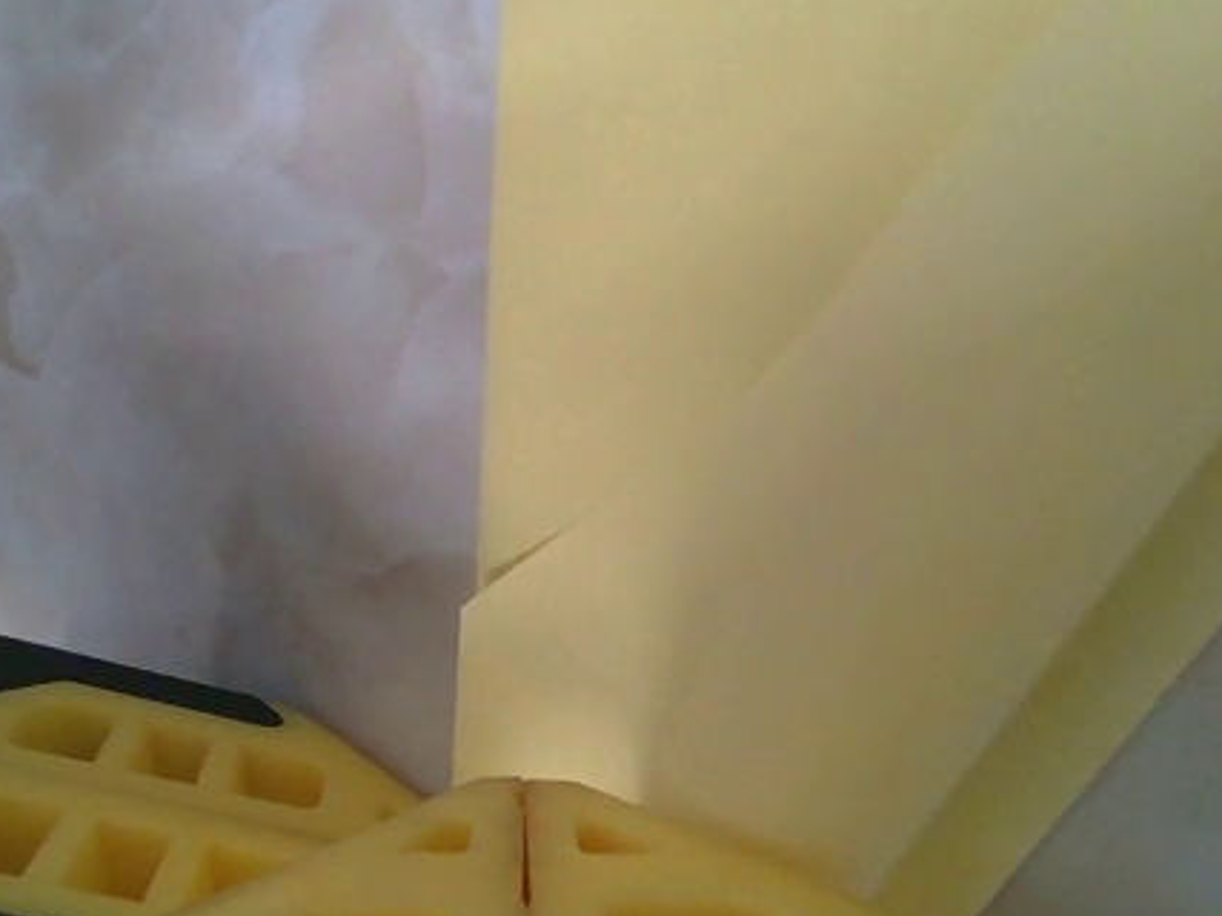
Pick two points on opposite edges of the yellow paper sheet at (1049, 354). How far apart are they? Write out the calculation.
Actual size ≈ 2.7 cm
Opposite edges: (900, 210), (1183, 485)
Apparent size = √((1183 − 900)² + (485 − 210)²) = 395 px
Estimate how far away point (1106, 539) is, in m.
0.075
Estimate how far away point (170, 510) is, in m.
0.159
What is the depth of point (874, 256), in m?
0.084
